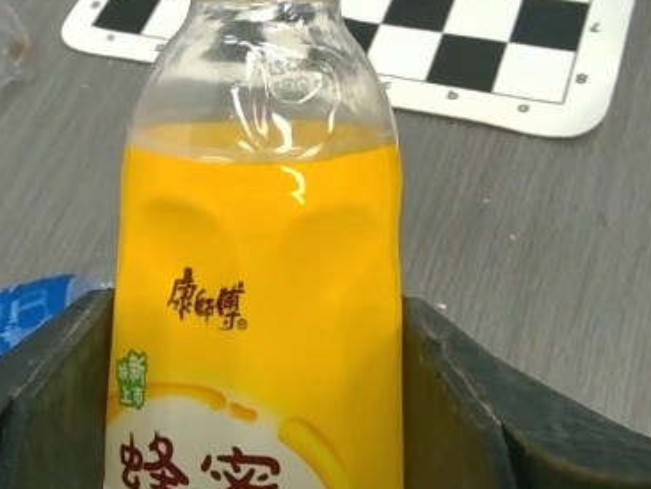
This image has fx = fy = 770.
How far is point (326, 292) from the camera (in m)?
0.115
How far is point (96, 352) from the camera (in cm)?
12.8
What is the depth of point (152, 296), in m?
0.119
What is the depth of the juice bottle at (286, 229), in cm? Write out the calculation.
Physical size ≈ 4.4 cm
Edge pixels: (121, 229), (397, 229)
Apparent size = 397 - 121 = 276 px
Distance = focal length · physical size / apparent size = 770 · 4.4 / 276 = 12.3 cm
